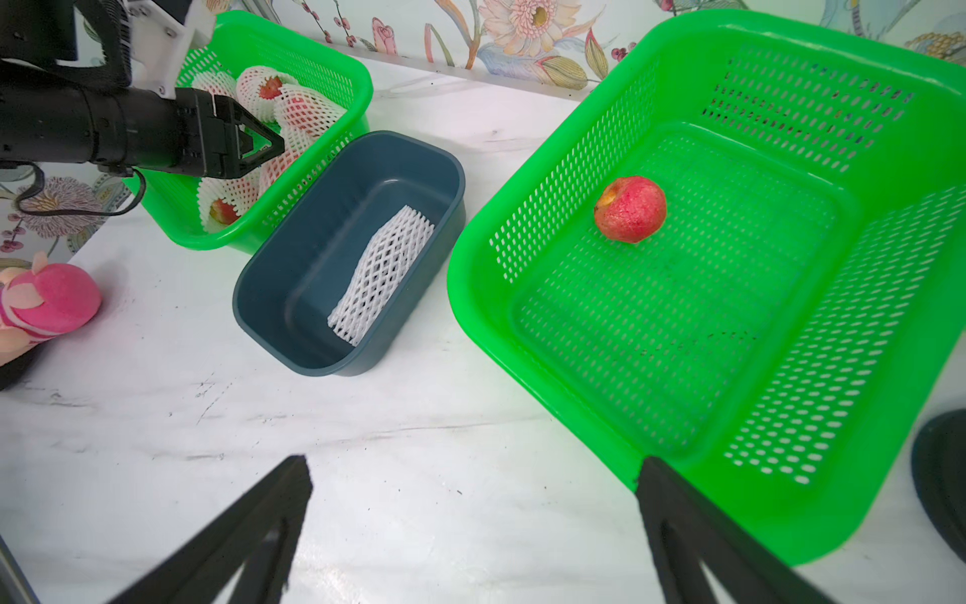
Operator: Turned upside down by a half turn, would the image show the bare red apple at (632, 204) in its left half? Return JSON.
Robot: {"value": "yes"}
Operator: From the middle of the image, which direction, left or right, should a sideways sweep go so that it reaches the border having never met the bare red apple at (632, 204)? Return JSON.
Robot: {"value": "left"}
